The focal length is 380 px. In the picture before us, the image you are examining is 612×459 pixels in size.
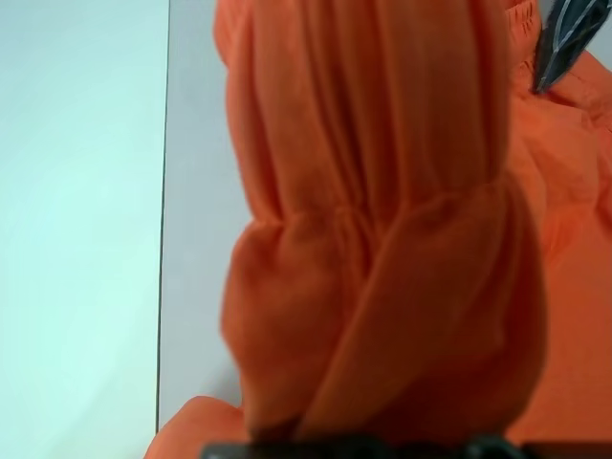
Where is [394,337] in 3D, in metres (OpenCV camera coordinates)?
(0.019, 0.023, 0.082)

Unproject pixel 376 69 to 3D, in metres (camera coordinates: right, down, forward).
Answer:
(0.016, -0.036, 0.085)

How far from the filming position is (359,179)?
8.8 cm

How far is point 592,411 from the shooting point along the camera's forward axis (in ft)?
0.535

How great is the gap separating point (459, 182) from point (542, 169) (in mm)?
134

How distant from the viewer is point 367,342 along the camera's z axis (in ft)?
0.268

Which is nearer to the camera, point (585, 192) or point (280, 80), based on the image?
point (280, 80)

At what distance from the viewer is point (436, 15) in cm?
8.6

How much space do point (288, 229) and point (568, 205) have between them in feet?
0.545

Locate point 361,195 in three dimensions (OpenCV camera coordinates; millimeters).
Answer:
(13, -8, 89)

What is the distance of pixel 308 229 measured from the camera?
92 mm

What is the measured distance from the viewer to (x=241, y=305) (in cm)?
10.0

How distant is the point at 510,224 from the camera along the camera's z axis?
0.090 m

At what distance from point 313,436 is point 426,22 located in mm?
97

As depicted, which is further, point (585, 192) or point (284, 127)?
point (585, 192)

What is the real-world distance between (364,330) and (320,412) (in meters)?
0.022

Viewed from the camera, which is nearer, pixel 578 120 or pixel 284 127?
pixel 284 127

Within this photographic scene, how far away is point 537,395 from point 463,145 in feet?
0.472

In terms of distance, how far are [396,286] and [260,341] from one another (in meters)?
0.036

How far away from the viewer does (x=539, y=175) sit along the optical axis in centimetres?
18.4

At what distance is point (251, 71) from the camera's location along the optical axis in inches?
4.16
